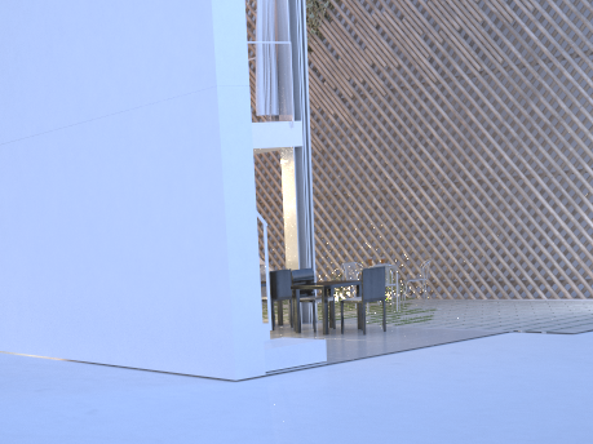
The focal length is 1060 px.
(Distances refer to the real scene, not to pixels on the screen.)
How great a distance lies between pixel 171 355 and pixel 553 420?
8.54 feet

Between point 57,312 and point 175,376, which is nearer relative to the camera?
point 175,376

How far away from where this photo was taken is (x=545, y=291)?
8.95 metres

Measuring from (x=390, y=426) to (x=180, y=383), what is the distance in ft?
5.97

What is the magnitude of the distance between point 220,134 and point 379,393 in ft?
4.95

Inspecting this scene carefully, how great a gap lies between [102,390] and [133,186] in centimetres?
120

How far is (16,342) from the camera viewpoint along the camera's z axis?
25.4ft

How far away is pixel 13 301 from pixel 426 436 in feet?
14.9

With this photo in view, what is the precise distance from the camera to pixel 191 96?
574 centimetres

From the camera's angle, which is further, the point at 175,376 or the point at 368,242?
the point at 368,242

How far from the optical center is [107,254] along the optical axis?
6.55 m

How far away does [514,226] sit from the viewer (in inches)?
359

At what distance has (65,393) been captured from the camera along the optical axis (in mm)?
5630

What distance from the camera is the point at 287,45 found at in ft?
27.1

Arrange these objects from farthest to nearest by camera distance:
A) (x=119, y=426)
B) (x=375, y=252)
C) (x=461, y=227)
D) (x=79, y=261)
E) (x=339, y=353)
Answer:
(x=375, y=252)
(x=461, y=227)
(x=79, y=261)
(x=339, y=353)
(x=119, y=426)

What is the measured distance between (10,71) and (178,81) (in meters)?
1.97

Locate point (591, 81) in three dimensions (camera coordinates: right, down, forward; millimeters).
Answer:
(2063, -882, 8659)

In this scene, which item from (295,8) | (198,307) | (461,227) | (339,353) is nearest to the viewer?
(198,307)

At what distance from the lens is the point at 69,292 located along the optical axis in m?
6.99

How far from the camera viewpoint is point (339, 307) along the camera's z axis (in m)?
9.47

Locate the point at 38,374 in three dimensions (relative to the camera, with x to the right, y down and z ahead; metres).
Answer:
(-1.55, 0.86, 6.48)

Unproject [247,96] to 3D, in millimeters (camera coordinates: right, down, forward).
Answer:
(-247, -565, 5682)

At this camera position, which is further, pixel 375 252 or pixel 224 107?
pixel 375 252
